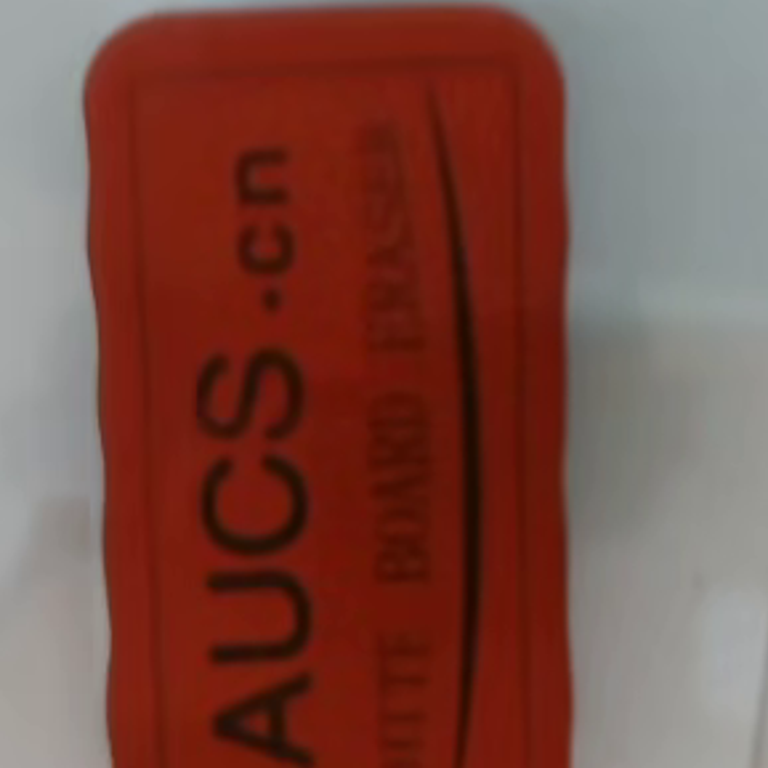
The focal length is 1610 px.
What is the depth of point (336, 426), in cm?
20.5
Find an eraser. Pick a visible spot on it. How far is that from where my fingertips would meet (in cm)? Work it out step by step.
Where the fingertips would meet: pixel (407, 611), depth ≈ 12.0 cm
Eraser: pixel (328, 203), depth ≈ 20.4 cm
Ahead = object depth − fingertip depth = 20.4 − 12.0 = 8.4 cm
Right of the fingertips ≈ -0.8 cm
Down from the fingertips ≈ -3.1 cm
Distance = √(ahead² + right² + down²) = √(8.4² + (-0.8)² + (-3.1)²) = 9.0 cm
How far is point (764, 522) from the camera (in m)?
0.23
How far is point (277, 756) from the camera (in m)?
0.21
